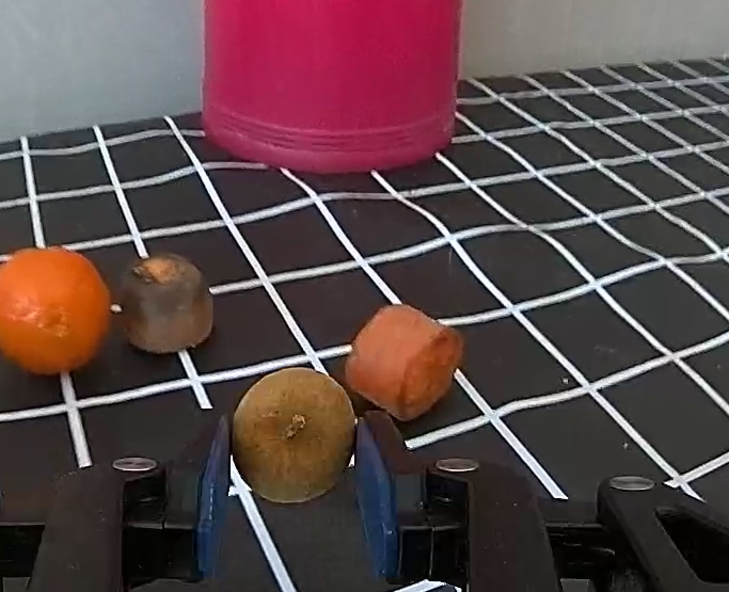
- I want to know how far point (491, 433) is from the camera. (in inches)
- 9.1 inches
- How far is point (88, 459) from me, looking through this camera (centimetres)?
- 21.2 centimetres
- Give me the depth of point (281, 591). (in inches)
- 7.2 inches
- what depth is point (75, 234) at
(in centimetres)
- 31.1 centimetres
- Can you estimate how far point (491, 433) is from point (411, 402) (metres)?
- 0.028 metres
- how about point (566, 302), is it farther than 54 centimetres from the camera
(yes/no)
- No
